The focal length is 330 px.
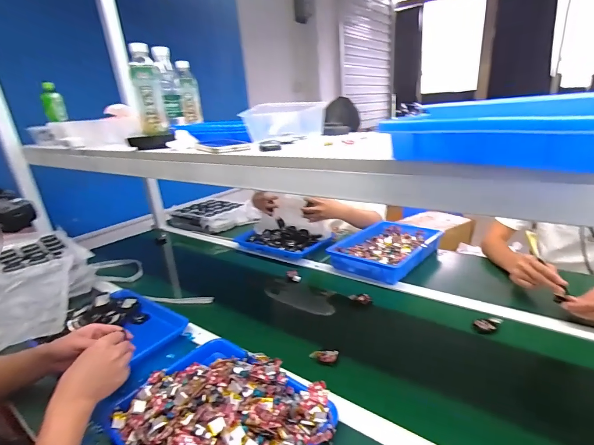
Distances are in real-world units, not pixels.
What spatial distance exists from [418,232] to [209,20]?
1.70 meters

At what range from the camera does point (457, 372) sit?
0.73m

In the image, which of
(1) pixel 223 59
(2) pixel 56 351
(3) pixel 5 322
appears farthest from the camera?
(1) pixel 223 59

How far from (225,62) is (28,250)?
5.247 ft

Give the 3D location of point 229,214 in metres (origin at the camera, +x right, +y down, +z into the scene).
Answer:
(-0.286, -0.029, 1.447)

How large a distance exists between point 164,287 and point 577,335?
1558 mm

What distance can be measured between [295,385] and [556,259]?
85.4 cm

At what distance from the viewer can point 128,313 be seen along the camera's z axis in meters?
0.85

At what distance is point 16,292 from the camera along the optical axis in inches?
34.92

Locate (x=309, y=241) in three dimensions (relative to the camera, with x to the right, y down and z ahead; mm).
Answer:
(45, 70, 1149)

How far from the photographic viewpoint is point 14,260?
3.214 feet

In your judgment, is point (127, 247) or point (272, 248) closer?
point (272, 248)

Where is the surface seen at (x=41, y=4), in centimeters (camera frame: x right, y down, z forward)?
(-85.1, -72.6, 119.8)

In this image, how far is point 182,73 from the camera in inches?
38.86

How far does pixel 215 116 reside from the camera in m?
2.15

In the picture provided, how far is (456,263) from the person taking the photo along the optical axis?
1.07 metres

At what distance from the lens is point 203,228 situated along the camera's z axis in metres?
1.36

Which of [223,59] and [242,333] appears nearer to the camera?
[242,333]

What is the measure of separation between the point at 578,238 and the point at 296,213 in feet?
2.79

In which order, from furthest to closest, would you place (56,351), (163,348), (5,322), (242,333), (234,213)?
(234,213), (242,333), (5,322), (163,348), (56,351)

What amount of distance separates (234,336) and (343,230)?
0.59 meters

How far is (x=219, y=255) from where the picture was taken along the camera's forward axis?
57.12 inches
